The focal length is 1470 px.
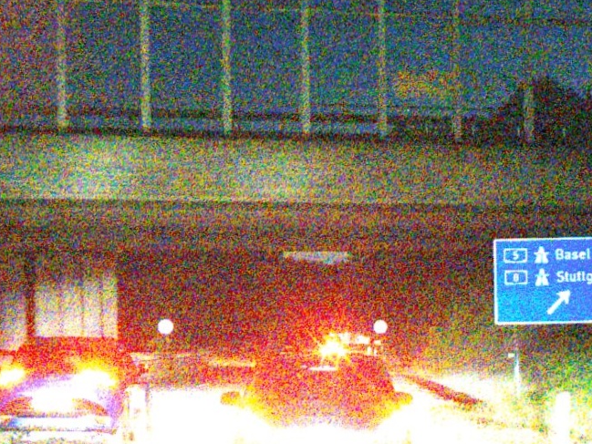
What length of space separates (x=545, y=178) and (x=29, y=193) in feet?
42.7

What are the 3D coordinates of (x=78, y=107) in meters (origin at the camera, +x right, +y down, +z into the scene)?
(-5.41, -2.72, 37.02)

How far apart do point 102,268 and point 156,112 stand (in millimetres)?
35894

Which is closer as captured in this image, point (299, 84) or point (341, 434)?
point (341, 434)

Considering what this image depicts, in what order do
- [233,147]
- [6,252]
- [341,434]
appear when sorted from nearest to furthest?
[341,434], [233,147], [6,252]

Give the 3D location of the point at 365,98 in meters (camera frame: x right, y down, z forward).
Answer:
(1.73, -2.92, 37.08)

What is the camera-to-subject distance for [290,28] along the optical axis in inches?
1448

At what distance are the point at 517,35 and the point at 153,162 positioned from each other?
10.3m

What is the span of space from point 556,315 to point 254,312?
20.6 m

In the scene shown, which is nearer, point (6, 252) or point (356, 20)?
point (356, 20)

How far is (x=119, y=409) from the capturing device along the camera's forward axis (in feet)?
66.6

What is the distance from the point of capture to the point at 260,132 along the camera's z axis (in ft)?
126

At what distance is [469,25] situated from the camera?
1500 inches

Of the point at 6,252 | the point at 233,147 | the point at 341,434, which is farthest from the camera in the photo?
the point at 6,252

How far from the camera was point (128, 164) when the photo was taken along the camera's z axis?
34816 millimetres

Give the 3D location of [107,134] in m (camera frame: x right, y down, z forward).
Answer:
(-4.45, -1.96, 35.02)

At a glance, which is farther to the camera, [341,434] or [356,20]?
[356,20]

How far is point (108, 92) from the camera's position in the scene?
35.5m

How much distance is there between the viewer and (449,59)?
3790 cm

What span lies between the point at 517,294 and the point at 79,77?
456 inches

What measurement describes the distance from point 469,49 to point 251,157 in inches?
262

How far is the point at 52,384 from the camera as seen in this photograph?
1961 centimetres

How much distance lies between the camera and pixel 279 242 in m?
59.3
